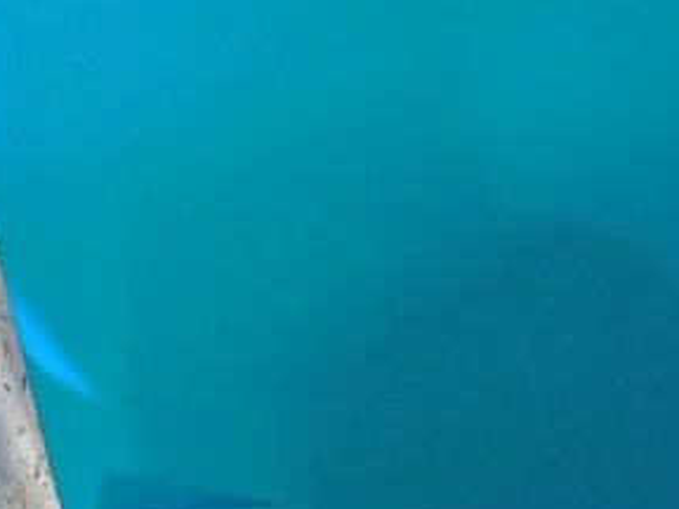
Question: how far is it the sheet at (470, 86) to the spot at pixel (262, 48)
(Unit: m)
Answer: 0.025 m.

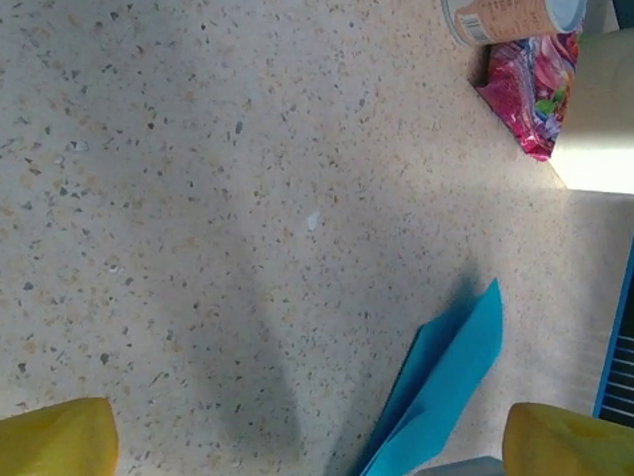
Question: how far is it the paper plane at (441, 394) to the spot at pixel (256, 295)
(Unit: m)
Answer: 0.181 m.

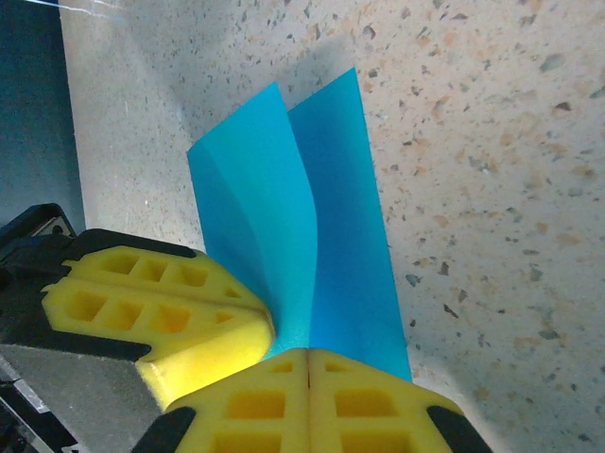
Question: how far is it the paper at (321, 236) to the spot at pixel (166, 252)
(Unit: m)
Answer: 0.054 m.

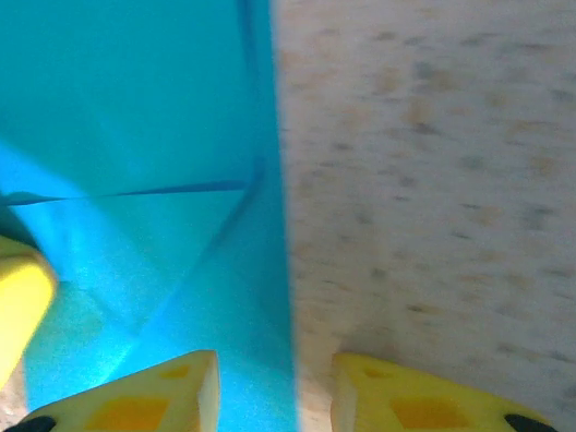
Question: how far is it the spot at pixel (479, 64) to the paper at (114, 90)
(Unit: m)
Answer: 0.077 m.

